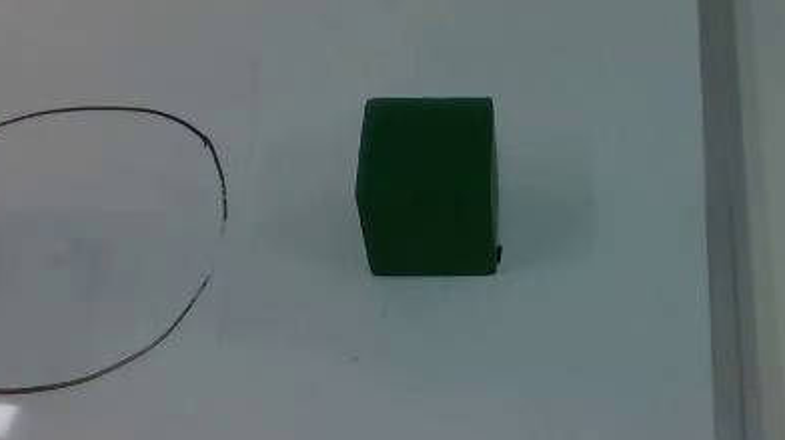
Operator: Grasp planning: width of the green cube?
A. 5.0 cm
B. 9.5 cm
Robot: A
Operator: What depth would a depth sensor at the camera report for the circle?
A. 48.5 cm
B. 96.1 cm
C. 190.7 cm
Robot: A
